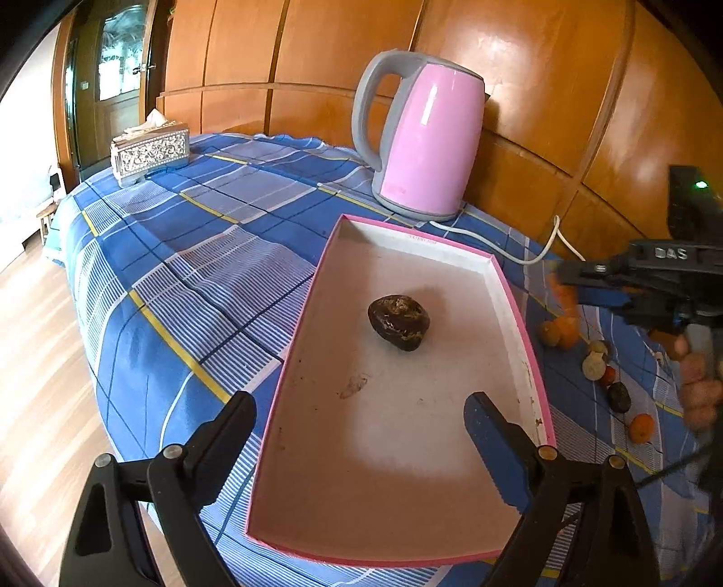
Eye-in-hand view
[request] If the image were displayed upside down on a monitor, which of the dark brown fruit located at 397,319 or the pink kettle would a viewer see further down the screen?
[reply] The pink kettle.
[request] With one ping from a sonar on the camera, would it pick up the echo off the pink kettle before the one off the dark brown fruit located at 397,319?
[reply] No.
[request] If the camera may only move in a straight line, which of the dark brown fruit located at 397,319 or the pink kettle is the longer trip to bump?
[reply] The pink kettle.
